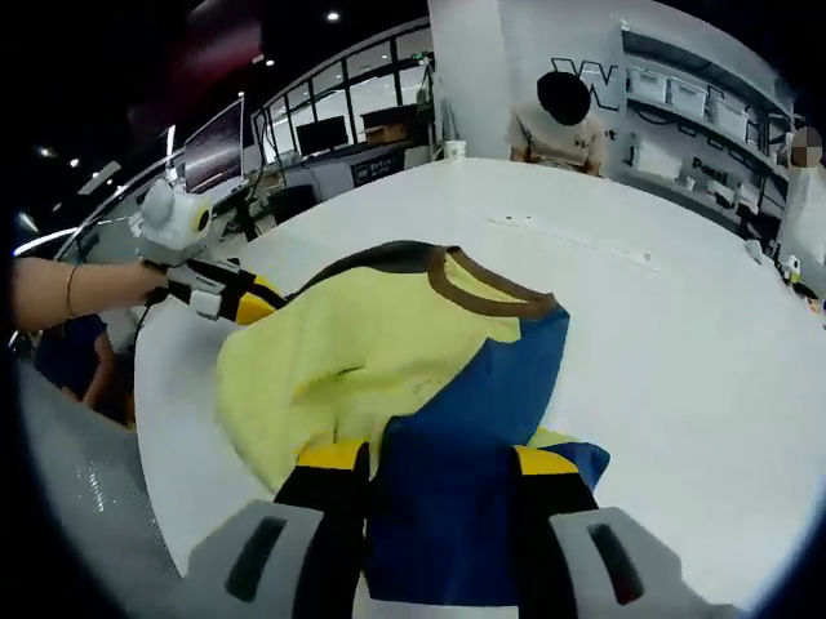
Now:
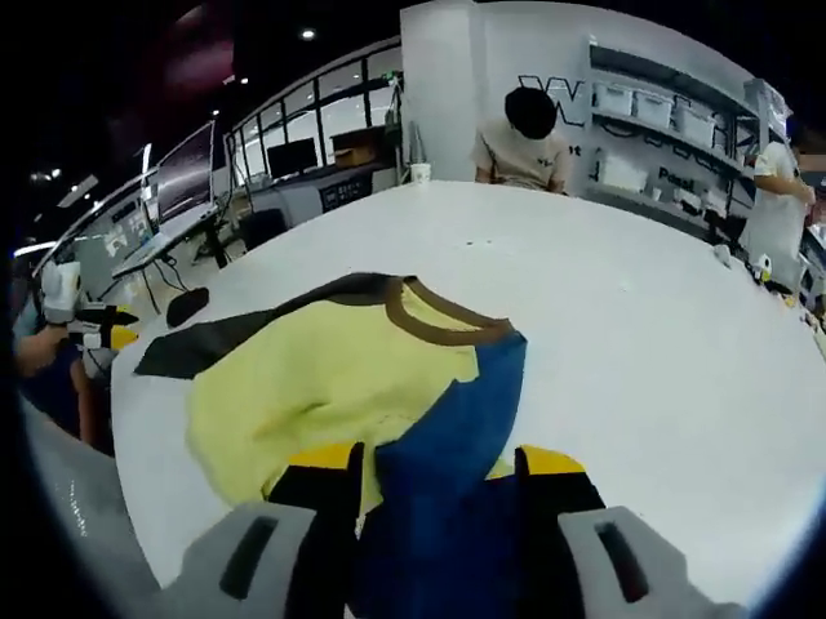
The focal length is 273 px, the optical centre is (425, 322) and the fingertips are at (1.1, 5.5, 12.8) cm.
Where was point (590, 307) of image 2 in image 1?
[626, 289]
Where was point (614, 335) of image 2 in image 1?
[649, 318]
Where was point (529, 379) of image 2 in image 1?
[568, 358]
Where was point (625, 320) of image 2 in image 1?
[659, 303]
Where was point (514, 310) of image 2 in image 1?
[554, 287]
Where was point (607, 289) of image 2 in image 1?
[642, 272]
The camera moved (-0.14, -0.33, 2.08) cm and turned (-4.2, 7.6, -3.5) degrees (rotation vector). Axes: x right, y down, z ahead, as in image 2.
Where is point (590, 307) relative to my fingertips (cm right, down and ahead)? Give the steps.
Match in image 1: (626, 289)
Lens distortion: too large to triangulate
Depth ≈ 22.4 cm
Right of the camera ≈ 15.6 cm
Down from the camera ≈ -1.4 cm
Offset = (right, down, depth) - fingertips = (15.6, -1.4, 22.4) - (1.1, 5.5, 12.8) = (14.5, -6.9, 9.6) cm
Is that point where the fingertips would close? no
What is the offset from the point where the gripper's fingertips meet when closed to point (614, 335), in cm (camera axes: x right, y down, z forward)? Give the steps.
Match in image 1: (649, 318)
Lens distortion: too large to triangulate
Depth ≈ 20.1 cm
Right of the camera ≈ 16.9 cm
Down from the camera ≈ 1.2 cm
Offset = (right, down, depth) - fingertips = (16.9, 1.2, 20.1) - (1.1, 5.5, 12.8) = (15.8, -4.3, 7.3) cm
Is that point where the fingertips would close? no
